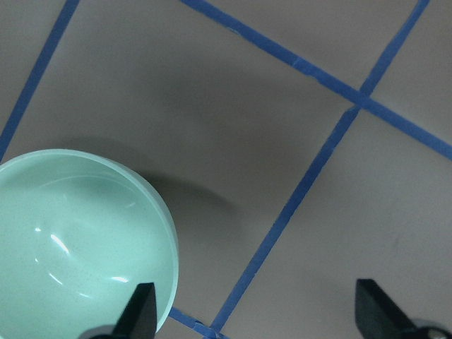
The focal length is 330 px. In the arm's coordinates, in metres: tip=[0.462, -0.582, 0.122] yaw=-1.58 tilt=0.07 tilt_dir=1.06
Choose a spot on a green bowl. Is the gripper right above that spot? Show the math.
Green bowl: at (88, 232)
Spot straight below the gripper: (252, 228)
Offset right in the image ≈ -0.134 m
Offset up in the image ≈ 0.001 m
Image right, in the arm's axes = (cos(yaw), sin(yaw)) = (cos(-1.58), sin(-1.58)) = (-0.009, -1.000)
Image up, in the arm's axes = (-sin(yaw), cos(yaw)) = (1.000, -0.009)
Move = offset right * image right + offset up * image up = -0.134 * (-0.009, -1.000) + 0.001 * (1.000, -0.009) = (0.002, 0.134) m
Target = tip + move = (0.462, -0.582) + (0.002, 0.134) = (0.464, -0.448) m
Distance to move = sqrt(0.002^2 + 0.134^2) = 0.134 m
Lined up (within 0.02 m)? 0.134 >= 0.02, so no
